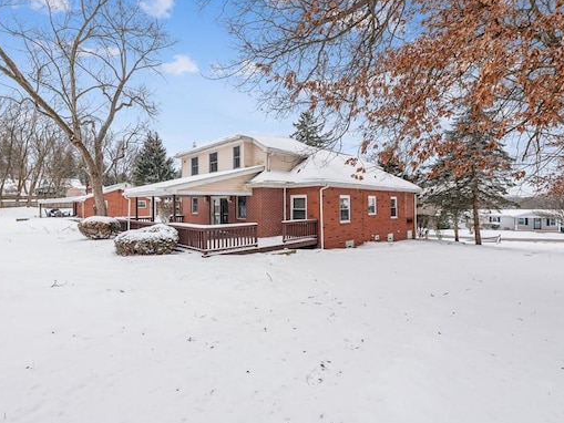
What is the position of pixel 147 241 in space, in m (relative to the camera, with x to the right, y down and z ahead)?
(-4.80, 1.08, 10.42)

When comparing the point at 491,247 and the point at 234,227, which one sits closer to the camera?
the point at 234,227

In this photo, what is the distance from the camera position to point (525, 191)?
11823 mm

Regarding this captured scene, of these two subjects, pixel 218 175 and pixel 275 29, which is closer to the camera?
pixel 275 29

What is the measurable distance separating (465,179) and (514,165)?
552 inches

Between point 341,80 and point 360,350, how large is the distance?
4748 millimetres

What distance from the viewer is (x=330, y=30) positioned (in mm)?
5269

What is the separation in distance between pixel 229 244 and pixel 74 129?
12347mm

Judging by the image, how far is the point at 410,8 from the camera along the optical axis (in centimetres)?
569

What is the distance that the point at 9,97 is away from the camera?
14823mm

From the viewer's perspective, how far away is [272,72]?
5.78m

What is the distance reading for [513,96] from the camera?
5832mm

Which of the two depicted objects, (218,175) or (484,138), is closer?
(218,175)

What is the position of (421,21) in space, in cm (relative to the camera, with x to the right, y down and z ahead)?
(248, -343, 565)

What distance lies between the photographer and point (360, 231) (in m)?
16.7

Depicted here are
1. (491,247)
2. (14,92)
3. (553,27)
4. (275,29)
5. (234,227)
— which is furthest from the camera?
(491,247)

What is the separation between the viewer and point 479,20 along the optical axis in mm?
4425

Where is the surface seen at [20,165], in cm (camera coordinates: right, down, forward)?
(-3362, -592, 3590)

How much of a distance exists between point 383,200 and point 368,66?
13.3 m

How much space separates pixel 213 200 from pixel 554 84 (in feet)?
51.6

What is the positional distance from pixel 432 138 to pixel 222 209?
42.3ft

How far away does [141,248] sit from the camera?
1026 centimetres

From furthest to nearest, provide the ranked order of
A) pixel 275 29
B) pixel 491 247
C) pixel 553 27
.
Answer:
pixel 491 247 > pixel 275 29 > pixel 553 27
